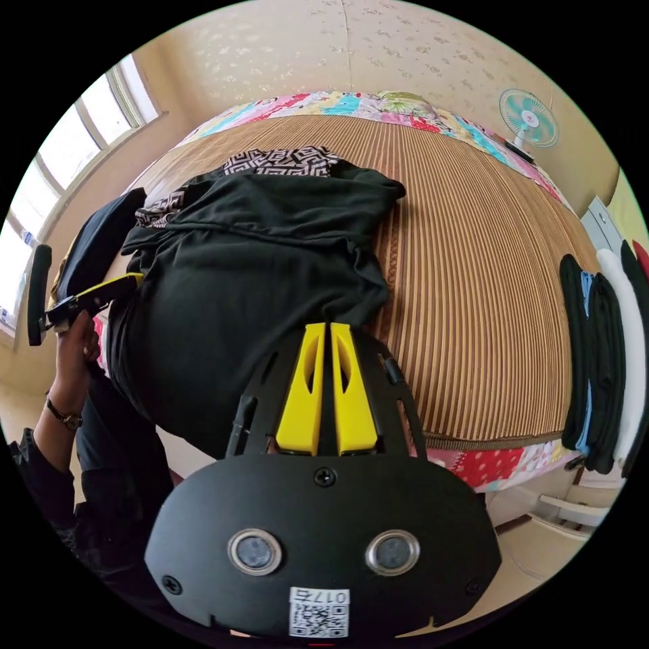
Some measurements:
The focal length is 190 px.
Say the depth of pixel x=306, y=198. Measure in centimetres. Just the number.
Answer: 20.8
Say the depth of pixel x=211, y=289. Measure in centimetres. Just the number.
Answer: 18.0
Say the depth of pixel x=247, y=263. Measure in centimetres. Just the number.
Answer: 18.1
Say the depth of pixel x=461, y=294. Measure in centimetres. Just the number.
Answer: 17.5
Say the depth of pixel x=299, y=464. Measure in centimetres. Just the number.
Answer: 4.7
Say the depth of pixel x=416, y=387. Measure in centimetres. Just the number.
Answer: 15.2
